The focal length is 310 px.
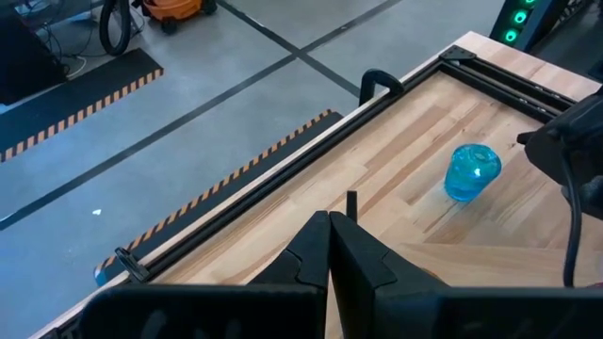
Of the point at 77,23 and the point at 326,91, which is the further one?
the point at 77,23

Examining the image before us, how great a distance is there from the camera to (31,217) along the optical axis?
63.51 inches

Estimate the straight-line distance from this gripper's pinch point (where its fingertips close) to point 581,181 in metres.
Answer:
0.290

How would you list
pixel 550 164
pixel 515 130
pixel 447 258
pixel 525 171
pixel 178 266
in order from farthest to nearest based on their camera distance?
pixel 515 130
pixel 525 171
pixel 178 266
pixel 447 258
pixel 550 164

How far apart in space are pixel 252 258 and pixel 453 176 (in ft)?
1.141

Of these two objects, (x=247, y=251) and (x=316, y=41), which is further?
(x=316, y=41)

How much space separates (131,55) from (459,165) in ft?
8.920

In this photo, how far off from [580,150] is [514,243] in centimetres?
26.0

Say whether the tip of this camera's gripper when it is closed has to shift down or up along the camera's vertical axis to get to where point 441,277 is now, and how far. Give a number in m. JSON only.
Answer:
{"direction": "down", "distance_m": 0.121}

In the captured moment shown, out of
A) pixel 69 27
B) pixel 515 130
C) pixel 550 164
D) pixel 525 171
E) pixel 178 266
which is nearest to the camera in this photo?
pixel 550 164

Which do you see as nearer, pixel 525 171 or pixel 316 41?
pixel 525 171

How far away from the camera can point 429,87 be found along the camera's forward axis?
684 millimetres

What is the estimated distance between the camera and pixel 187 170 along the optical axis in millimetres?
1712

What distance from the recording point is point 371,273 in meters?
0.063

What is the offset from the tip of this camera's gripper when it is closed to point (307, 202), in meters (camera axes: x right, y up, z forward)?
(-0.003, -0.035, 0.429)

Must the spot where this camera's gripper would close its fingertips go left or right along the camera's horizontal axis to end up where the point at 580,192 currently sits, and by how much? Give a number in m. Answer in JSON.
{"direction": "right", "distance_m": 0.253}

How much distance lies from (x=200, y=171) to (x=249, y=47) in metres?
1.183

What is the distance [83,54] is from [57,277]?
6.203 feet

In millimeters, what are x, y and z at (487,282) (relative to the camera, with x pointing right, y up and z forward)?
(240, -144, 394)

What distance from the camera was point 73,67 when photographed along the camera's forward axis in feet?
7.896

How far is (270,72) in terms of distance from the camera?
7.078 ft

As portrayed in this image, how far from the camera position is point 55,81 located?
2.294 m

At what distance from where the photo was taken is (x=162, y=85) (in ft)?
7.157

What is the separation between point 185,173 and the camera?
1.700 meters

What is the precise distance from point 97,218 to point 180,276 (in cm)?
140.9

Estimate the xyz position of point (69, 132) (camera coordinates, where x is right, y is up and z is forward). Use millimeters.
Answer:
(-1526, 261, 1966)

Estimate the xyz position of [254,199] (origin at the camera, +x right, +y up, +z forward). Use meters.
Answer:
(-0.086, -0.047, 0.540)
